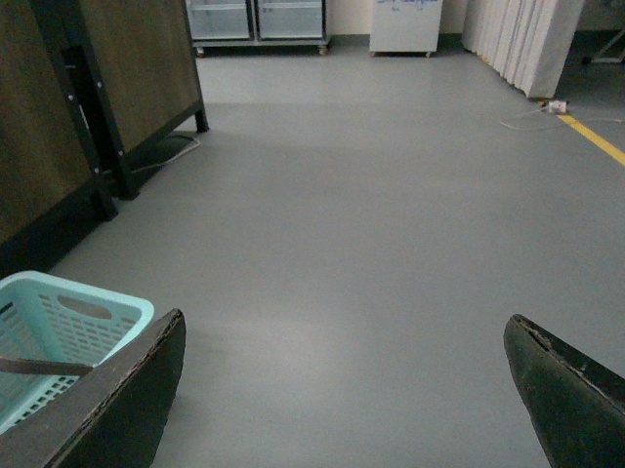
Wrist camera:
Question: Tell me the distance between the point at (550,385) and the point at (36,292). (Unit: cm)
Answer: 72.0 centimetres

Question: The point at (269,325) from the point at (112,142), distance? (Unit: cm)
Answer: 72.4 centimetres

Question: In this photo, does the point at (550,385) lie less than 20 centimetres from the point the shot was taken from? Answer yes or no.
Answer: yes

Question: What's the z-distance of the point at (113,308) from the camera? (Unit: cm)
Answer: 57.1 centimetres

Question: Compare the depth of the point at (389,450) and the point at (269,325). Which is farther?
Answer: the point at (269,325)

